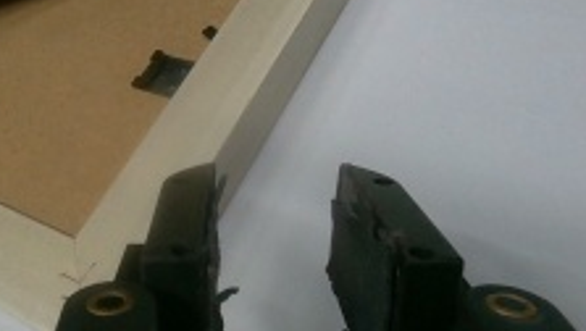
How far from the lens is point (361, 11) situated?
0.19 meters

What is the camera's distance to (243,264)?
0.15 meters

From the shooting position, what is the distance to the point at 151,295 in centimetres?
6.9

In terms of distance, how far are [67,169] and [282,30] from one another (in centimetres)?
7.4

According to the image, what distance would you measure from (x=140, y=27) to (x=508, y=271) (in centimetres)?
13.1

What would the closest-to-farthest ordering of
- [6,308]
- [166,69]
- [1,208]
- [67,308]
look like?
[67,308], [6,308], [1,208], [166,69]

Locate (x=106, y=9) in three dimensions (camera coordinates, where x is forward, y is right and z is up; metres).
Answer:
(0.194, -0.065, 0.055)

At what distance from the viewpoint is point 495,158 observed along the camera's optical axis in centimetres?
15.2

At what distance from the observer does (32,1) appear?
204 mm

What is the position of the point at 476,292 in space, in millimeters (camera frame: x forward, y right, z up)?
(74, 23, -16)

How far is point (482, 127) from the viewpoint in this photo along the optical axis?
0.16m

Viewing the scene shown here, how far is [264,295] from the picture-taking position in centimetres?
14.0

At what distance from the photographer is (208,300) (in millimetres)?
73

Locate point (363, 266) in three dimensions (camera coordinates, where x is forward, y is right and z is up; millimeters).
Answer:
(88, 10, -15)

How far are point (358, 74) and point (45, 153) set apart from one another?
0.10 meters

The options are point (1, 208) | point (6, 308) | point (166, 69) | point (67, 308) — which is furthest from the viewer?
point (166, 69)

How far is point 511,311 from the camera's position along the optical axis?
7.0cm

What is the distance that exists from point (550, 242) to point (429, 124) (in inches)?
1.70

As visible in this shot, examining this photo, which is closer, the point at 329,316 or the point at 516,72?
the point at 329,316

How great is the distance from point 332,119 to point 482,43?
0.160 ft

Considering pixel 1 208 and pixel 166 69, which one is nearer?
pixel 1 208

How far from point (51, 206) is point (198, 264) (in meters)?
0.10

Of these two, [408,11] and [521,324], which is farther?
[408,11]
